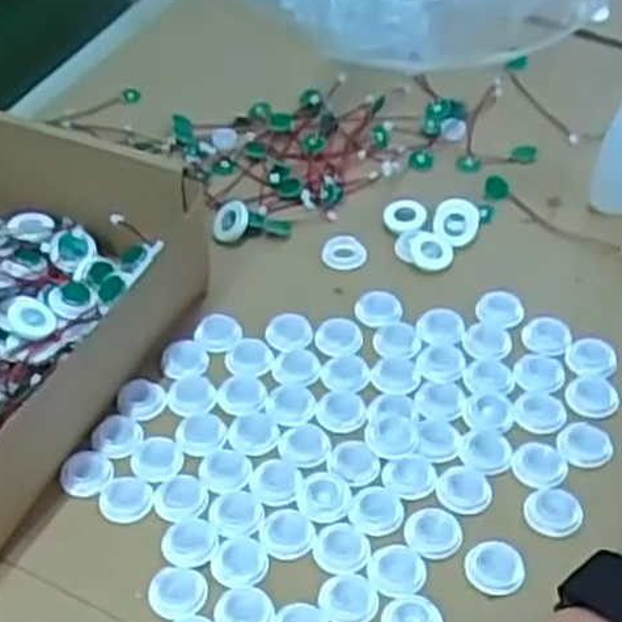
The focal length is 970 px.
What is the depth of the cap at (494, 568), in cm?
38.3
